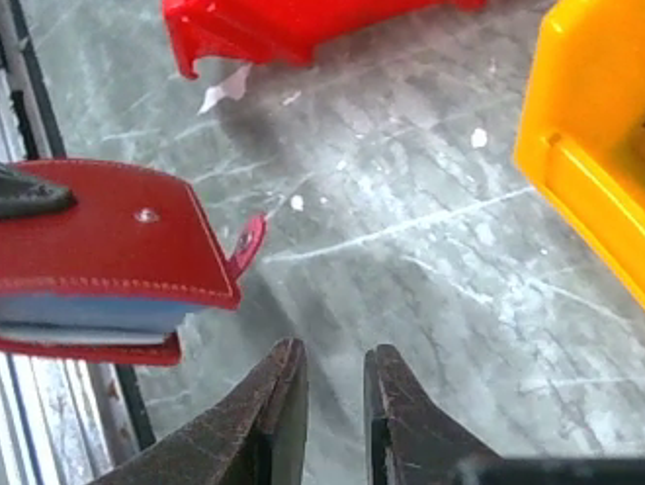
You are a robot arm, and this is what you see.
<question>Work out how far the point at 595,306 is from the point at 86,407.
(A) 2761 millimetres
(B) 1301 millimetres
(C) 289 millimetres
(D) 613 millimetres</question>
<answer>(C)</answer>
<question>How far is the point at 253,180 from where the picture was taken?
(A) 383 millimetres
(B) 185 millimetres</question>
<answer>(A)</answer>
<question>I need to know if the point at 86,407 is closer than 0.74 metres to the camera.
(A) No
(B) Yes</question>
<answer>(B)</answer>
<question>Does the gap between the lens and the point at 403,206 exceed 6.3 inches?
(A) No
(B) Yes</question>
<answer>(B)</answer>
